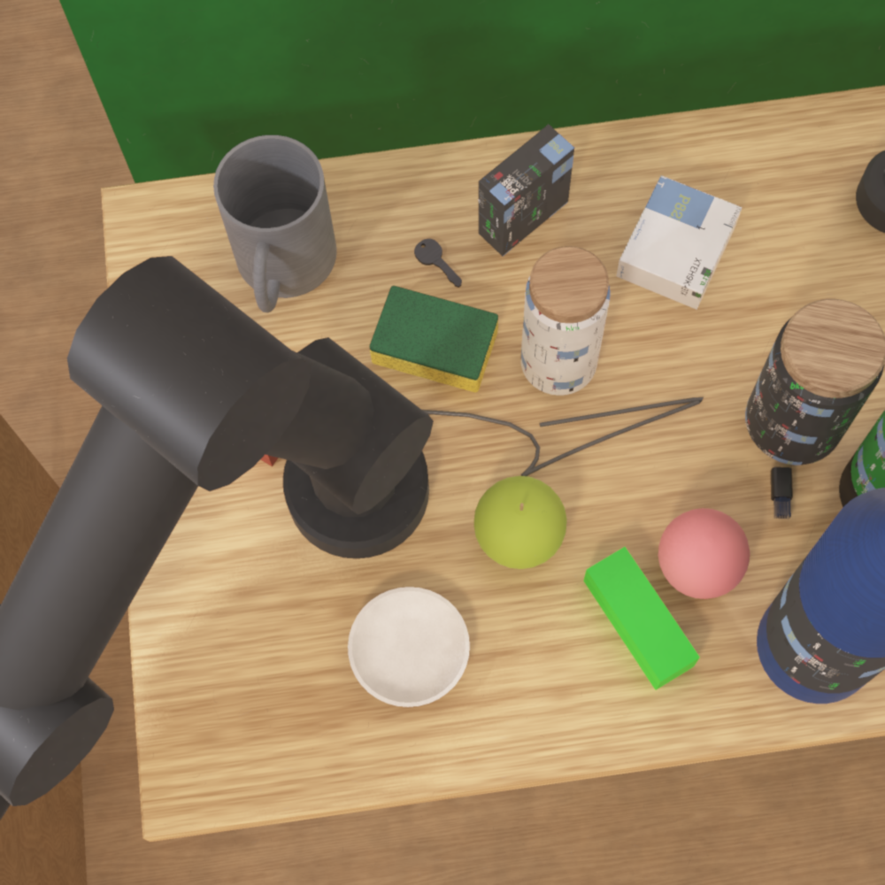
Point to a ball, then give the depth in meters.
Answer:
(704,553), 1.056 meters

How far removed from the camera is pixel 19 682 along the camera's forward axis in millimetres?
851

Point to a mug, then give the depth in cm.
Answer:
(271, 199), 121.5 cm

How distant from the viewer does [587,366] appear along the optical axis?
1.129 metres

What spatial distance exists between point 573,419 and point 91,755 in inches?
37.41

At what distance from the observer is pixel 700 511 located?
1.078m

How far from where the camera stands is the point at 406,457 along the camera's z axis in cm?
101.7

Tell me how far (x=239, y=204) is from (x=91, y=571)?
0.470 metres

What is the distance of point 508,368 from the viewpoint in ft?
3.876

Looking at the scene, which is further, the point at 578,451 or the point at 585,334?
the point at 578,451

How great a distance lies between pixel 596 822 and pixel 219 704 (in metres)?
0.827

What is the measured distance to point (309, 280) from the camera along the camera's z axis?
119.1 cm

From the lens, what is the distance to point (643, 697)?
1085 millimetres

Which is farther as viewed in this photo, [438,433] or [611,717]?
[438,433]

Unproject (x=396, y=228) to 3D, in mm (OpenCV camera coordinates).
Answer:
(-38, -178, 1228)

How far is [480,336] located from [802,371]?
262 millimetres

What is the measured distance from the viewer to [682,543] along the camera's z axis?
1.064m

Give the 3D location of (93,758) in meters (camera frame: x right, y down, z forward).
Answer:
(-0.433, 0.391, 1.829)

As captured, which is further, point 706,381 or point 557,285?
point 706,381
